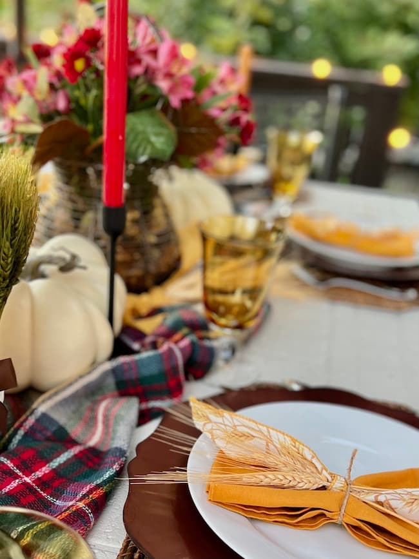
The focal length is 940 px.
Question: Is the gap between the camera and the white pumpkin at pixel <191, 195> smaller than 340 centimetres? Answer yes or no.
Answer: yes

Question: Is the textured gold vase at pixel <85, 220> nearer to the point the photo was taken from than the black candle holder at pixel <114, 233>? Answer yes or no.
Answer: no

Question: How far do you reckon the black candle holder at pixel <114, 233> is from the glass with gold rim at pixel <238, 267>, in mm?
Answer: 148 millimetres

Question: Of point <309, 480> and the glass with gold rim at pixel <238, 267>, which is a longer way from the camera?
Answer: the glass with gold rim at pixel <238, 267>

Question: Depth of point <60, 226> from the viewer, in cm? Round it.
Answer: 114 centimetres

